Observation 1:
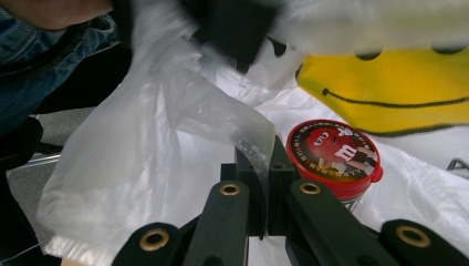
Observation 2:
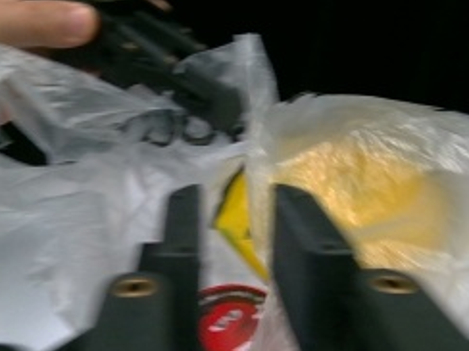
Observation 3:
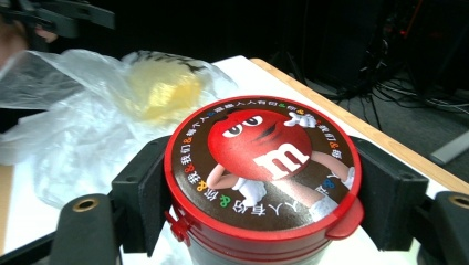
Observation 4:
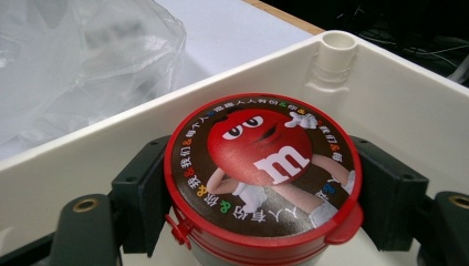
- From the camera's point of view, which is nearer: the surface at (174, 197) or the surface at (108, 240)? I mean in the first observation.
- Between the surface at (174, 197) and the surface at (108, 240), the one more in the foreground is the surface at (108, 240).
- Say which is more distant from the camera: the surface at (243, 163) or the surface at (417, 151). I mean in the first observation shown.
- Of the surface at (243, 163) and the surface at (417, 151), the more remote from the camera is the surface at (417, 151).
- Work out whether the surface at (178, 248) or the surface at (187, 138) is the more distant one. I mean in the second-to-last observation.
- Of the surface at (178, 248) and the surface at (187, 138), the more distant from the viewpoint is the surface at (178, 248).
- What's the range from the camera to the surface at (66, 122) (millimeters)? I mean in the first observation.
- The picture puts the surface at (66, 122) at a depth of 1278 mm.
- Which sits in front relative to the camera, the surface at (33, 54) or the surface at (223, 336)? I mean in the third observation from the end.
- Comparing how far the surface at (33, 54) and the surface at (223, 336) are from the camera, the nearer is the surface at (223, 336).
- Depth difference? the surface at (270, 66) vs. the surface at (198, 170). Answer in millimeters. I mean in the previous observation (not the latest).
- Seen from the camera, the surface at (270, 66) lies further off than the surface at (198, 170) by about 536 mm.
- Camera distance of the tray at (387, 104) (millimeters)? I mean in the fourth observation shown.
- The distance from the camera to the tray at (387, 104) is 121 mm.
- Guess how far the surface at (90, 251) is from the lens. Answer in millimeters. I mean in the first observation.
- Along the camera's viewing axis, the surface at (90, 251) is 191 mm out.
